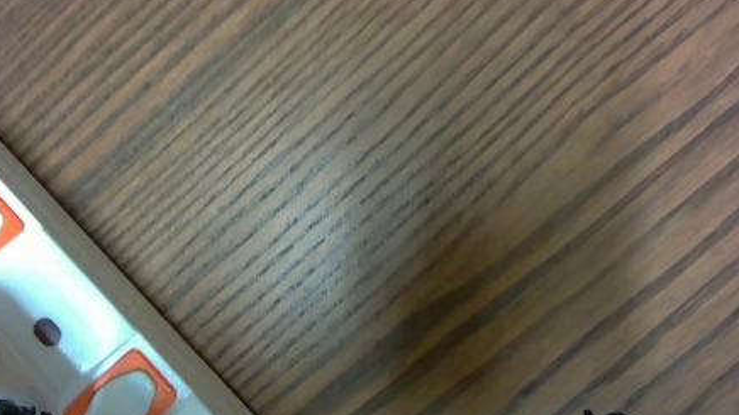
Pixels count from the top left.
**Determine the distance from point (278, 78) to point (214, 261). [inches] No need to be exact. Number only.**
2

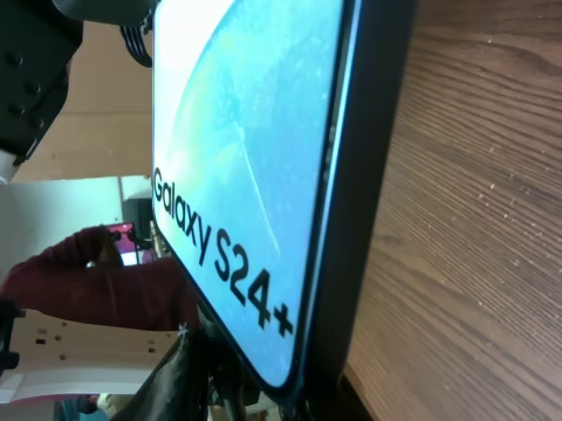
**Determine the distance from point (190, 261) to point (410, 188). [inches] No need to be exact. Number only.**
11

